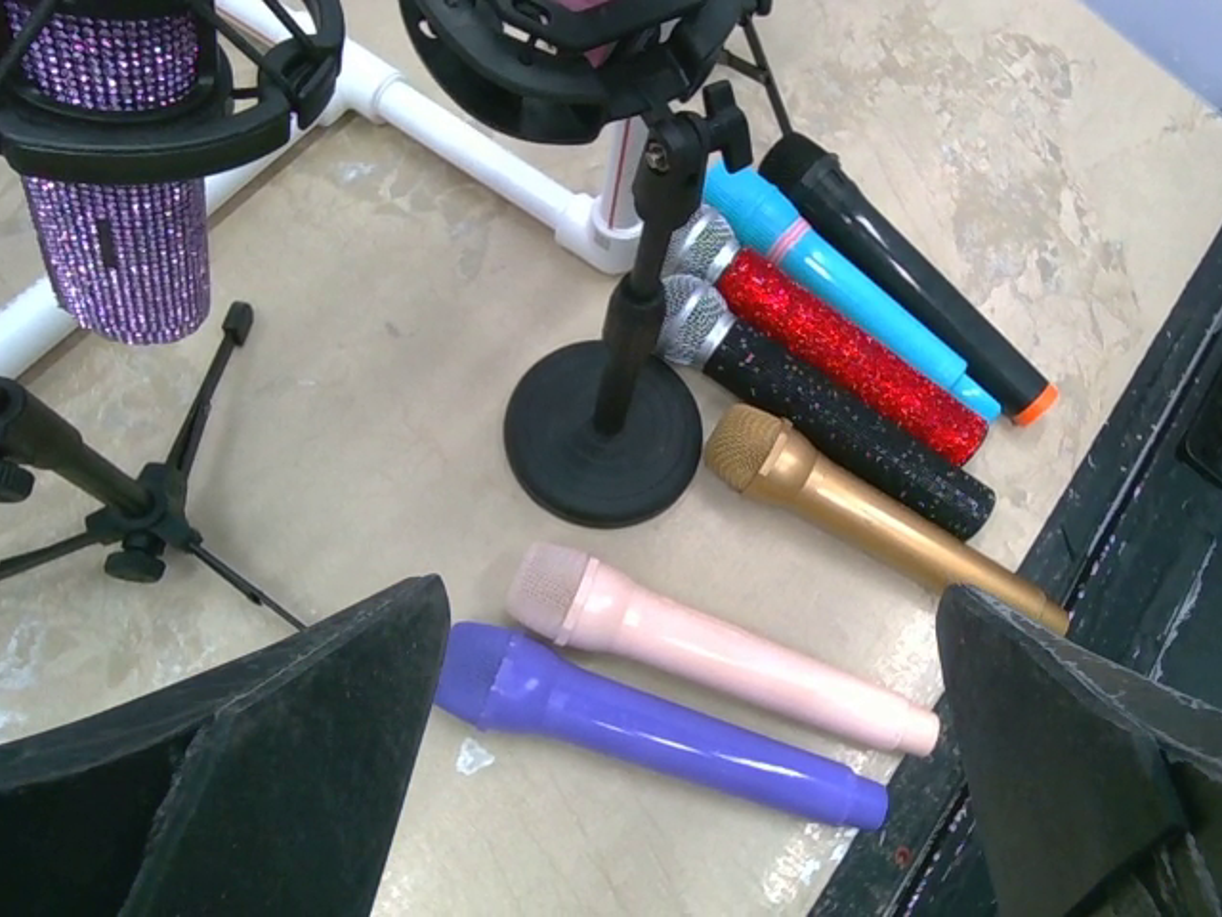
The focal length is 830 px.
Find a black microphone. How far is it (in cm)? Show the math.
Pixel: (820, 190)
Opposite edges: (776, 143), (1038, 415)
Span in pixels = sqrt((1038 - 776)**2 + (415 - 143)**2) = 378 px
Actual span ~ 24.1 cm
Distance = focal length * actual span / span in pixels = 830 * 24.1 / 378 = 52.9 cm
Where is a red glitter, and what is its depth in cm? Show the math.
Pixel: (820, 335)
Opposite edges: (727, 270), (975, 449)
Span in pixels = sqrt((975 - 727)**2 + (449 - 270)**2) = 306 px
Actual span ~ 18.1 cm
Distance = focal length * actual span / span in pixels = 830 * 18.1 / 306 = 49.1 cm
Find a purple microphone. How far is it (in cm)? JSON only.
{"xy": [105, 65], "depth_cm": 16.5}
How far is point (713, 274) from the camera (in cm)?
48.2
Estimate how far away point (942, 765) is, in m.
0.47
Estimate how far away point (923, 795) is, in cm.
45.6
